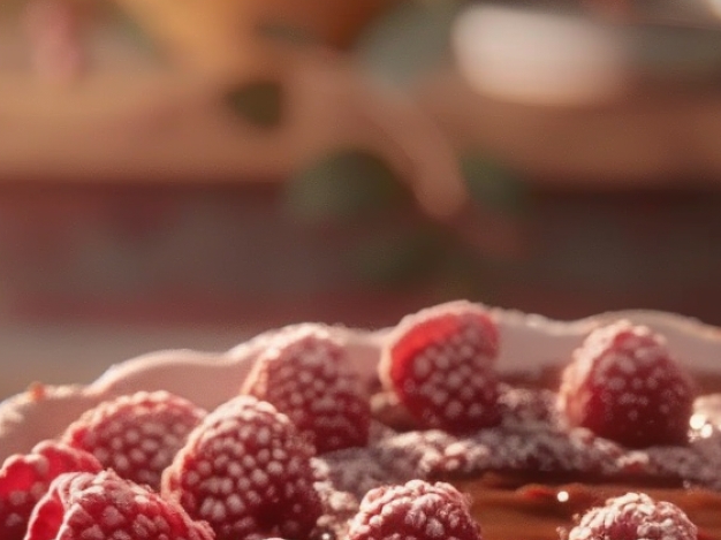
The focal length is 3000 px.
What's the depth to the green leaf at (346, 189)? 0.658 metres
